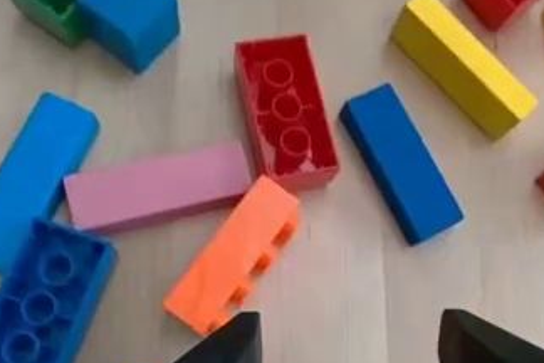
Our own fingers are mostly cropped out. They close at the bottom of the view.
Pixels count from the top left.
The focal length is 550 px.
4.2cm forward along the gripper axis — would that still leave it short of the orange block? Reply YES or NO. YES
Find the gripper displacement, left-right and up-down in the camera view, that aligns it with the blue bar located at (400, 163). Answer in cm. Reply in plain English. Translate 3.6cm to the right and 0.7cm up.
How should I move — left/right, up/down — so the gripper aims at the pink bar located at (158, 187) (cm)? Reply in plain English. 6.7cm to the left and 0.2cm up, then it's aligned.
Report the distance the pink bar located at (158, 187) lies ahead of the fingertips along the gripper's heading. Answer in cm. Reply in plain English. About 12.4cm, forward only.
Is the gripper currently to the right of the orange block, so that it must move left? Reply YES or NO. YES
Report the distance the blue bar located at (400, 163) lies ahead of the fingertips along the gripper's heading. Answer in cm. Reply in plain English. Around 14.6cm forward.
